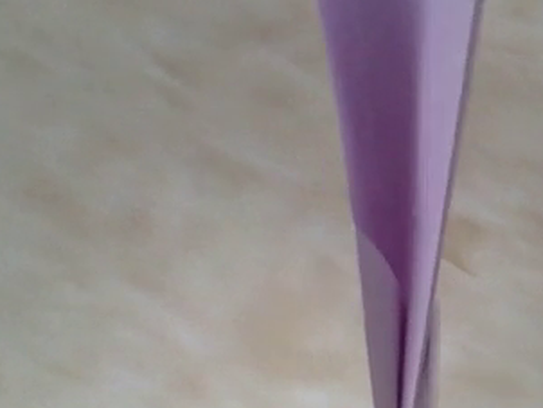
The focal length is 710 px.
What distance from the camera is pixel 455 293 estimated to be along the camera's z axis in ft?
1.026

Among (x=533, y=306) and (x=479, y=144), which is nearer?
(x=533, y=306)

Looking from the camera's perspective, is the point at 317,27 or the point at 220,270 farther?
the point at 317,27

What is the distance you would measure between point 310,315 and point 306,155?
9.5 centimetres

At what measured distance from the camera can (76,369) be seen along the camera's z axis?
378 mm

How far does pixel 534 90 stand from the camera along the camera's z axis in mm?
351

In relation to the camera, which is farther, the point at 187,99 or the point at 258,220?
the point at 187,99

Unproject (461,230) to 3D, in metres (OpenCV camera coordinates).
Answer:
(0.090, 0.013, 0.328)

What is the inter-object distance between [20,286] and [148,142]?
4.32 inches

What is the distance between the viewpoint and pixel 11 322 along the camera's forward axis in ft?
1.355

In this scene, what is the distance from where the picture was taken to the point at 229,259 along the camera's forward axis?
37.5 centimetres

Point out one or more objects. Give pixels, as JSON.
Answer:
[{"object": "plane", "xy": [401, 54]}]

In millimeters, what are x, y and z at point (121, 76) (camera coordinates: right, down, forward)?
(-97, -84, 491)

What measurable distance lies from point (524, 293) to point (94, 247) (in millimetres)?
241

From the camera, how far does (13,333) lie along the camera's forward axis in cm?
40.8

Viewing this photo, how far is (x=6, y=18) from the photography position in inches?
22.98

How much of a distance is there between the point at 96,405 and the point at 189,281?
2.95 inches

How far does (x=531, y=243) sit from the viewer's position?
1.015ft
